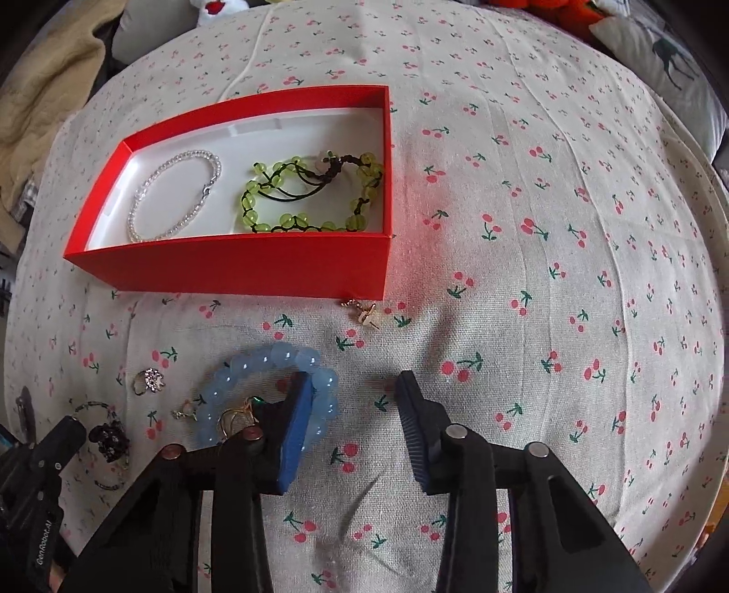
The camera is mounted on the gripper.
**Question:** Which of these is closer to the viewer: the spot at pixel column 541, row 221 or the spot at pixel column 394, row 454? Reply in plain English.
**Answer:** Of the spot at pixel column 541, row 221 and the spot at pixel column 394, row 454, nearest the camera position is the spot at pixel column 394, row 454.

**Question:** I'd like the distance from the camera to the spot at pixel column 301, row 298. Reply in plain English.
**Answer:** The spot at pixel column 301, row 298 lies at roughly 13.0cm from the camera.

**Question:** How far would I have to move to get from the spot at pixel column 541, row 221 to the spot at pixel column 301, row 298 in a straight line? Reply in plain English.
**Answer:** In the real scene, the spot at pixel column 541, row 221 and the spot at pixel column 301, row 298 are separated by 14.0cm, point to point.

